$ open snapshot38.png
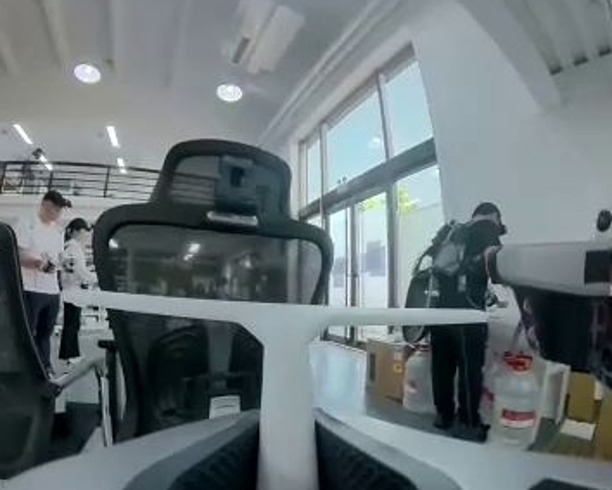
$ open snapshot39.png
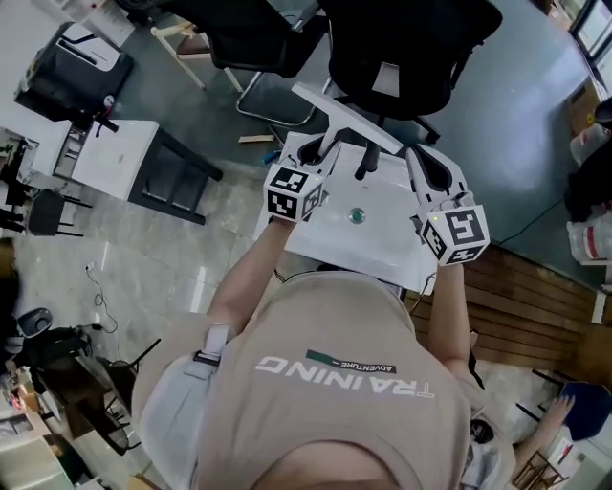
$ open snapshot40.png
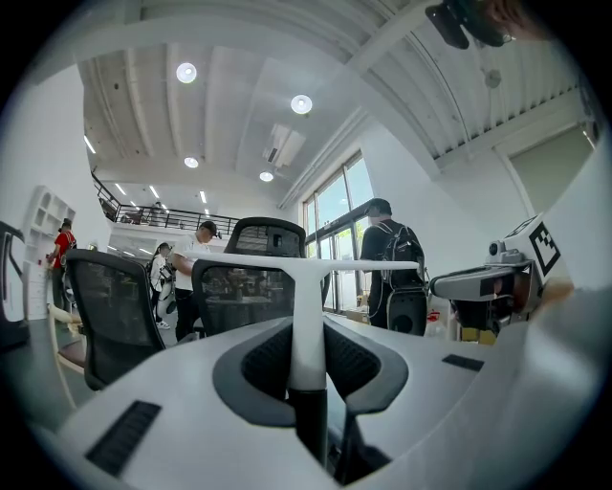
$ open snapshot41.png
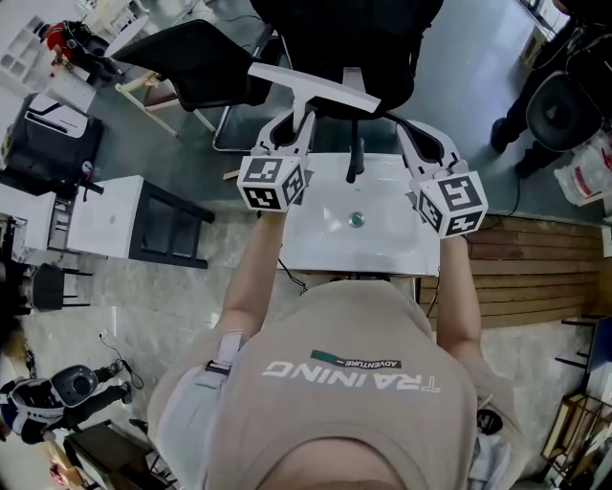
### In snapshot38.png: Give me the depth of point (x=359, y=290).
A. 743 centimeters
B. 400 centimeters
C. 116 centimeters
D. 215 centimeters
B. 400 centimeters

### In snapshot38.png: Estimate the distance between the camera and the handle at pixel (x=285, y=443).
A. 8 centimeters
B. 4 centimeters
A. 8 centimeters

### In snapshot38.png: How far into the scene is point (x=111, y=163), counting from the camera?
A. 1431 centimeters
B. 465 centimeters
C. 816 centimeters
B. 465 centimeters

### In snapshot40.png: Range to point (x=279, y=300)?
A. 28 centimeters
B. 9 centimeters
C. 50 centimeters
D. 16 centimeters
C. 50 centimeters

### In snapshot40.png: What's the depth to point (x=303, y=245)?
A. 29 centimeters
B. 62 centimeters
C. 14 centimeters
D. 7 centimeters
B. 62 centimeters

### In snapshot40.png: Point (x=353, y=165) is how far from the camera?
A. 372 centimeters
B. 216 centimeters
A. 372 centimeters

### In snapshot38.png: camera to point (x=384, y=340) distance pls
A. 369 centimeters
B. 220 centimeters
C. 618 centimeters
B. 220 centimeters

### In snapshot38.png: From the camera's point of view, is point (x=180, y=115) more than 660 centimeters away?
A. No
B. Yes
A. No

